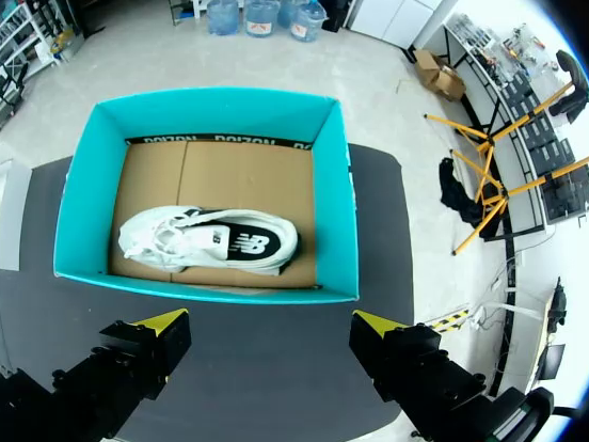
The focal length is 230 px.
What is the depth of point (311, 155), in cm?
42.7
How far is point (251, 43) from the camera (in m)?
1.440
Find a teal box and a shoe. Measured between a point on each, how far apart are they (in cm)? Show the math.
Teal box: pixel (304, 121), depth: about 34.4 cm
Shoe: pixel (171, 238), depth: about 29.7 cm
Difference across the image: about 27.8 cm
Depth difference = 34.4 - 29.7 = 4.7 cm
Total distance = sqrt(difference across the image^2 + depth difference^2) = sqrt(27.8^2 + 4.7^2) = 28.2 cm
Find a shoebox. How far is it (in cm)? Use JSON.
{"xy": [266, 151], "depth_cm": 41.7}
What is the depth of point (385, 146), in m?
1.390
